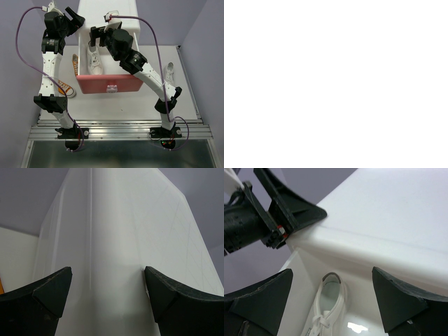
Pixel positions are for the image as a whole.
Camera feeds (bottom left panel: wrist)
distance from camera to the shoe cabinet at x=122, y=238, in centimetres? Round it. 14 centimetres
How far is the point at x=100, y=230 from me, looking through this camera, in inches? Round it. 5 inches
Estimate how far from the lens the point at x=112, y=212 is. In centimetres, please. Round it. 15 centimetres
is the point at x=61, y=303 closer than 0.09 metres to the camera no
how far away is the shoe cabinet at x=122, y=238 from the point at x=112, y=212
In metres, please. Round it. 0.03 metres
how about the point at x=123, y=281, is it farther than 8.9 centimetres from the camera yes
